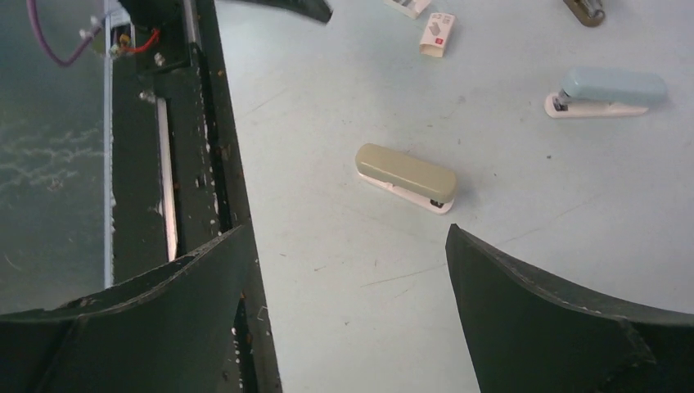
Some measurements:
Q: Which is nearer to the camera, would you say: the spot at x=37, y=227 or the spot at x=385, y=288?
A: The spot at x=385, y=288.
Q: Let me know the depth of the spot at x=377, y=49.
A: Roughly 452 mm.
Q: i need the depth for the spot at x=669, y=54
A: Roughly 412 mm.
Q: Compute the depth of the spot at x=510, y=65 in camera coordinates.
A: Roughly 425 mm.
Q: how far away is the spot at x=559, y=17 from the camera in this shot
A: Roughly 447 mm.
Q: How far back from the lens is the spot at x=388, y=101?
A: Roughly 421 mm.
